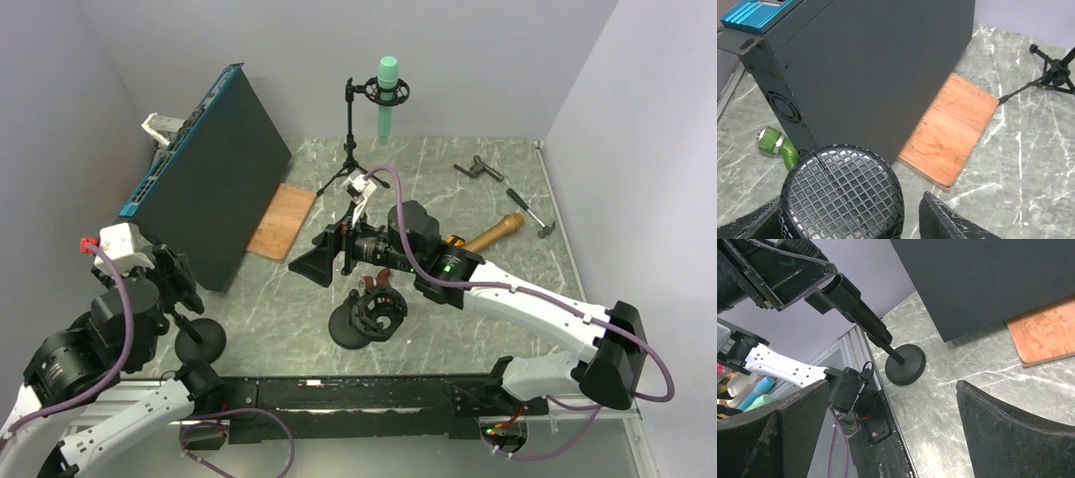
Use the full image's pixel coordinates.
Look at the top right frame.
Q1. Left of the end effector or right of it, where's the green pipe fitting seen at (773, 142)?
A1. left

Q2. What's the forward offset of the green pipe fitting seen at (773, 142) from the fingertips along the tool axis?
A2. 8.8 in

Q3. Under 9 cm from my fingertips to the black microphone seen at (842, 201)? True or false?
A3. true

